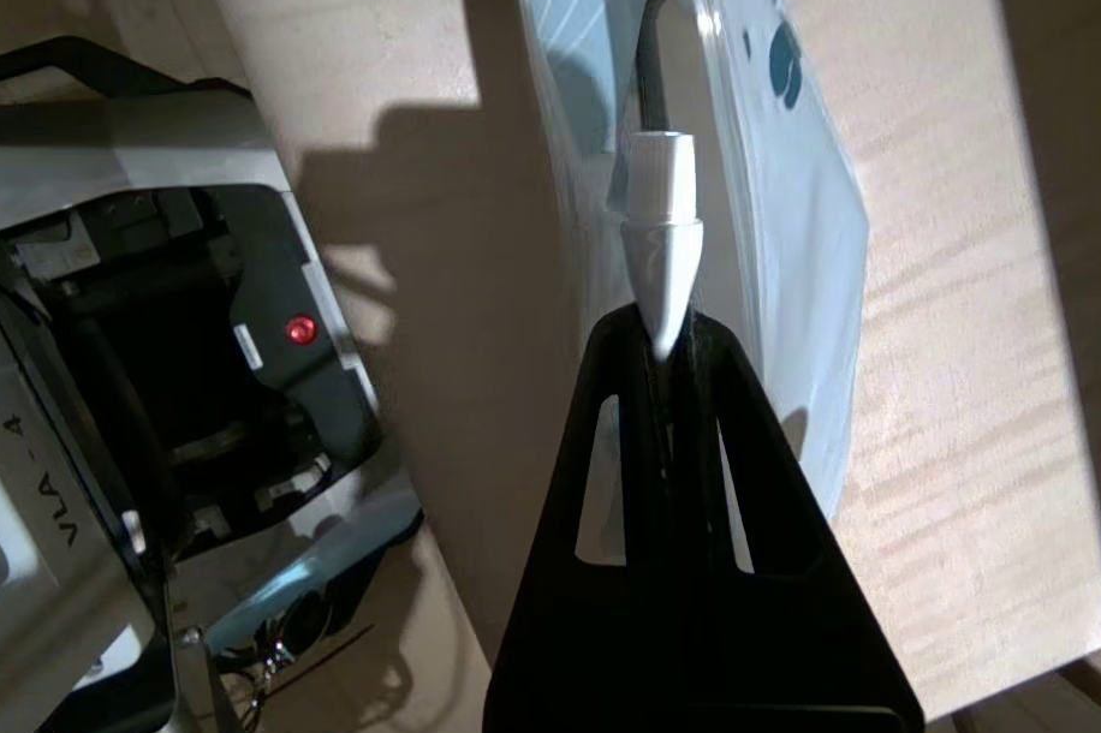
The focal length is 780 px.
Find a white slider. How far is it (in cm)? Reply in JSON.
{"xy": [664, 227], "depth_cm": 10.7}
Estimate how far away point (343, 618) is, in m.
0.793
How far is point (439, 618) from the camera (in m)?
1.044
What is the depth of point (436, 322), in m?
0.220
